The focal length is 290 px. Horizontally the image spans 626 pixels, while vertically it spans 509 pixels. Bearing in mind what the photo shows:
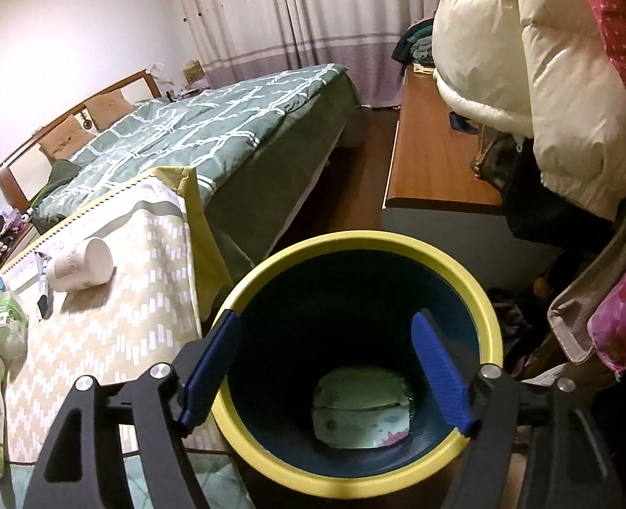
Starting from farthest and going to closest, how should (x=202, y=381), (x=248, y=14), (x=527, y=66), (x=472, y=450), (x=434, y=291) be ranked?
(x=248, y=14)
(x=434, y=291)
(x=527, y=66)
(x=202, y=381)
(x=472, y=450)

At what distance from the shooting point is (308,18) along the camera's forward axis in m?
2.032

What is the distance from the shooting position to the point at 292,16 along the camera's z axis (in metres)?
2.049

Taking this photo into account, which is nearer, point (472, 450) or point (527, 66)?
point (472, 450)

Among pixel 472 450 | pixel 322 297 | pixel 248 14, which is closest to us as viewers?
pixel 472 450

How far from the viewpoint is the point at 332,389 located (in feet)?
1.249

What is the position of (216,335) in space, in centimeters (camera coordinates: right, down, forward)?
(-3.6, 3.0, 9.7)

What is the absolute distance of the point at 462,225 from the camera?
49.2 centimetres

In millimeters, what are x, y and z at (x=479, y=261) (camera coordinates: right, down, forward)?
(353, 19, 531)

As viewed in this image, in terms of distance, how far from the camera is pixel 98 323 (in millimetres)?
197

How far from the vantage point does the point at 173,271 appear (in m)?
0.262

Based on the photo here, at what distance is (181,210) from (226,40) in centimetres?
312.8

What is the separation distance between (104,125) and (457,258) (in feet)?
8.819

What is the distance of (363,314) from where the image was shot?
1.044 ft

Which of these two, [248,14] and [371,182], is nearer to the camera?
[371,182]

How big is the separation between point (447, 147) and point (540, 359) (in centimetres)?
53.8

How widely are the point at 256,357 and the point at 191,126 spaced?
1.334 m

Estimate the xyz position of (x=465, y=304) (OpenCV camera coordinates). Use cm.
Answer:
(12.8, 4.3, 21.4)

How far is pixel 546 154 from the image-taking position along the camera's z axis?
5.55 inches

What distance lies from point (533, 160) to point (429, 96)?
0.948 m

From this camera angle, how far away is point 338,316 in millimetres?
321

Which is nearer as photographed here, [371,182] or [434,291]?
[434,291]

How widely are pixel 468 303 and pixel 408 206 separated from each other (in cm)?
33.5
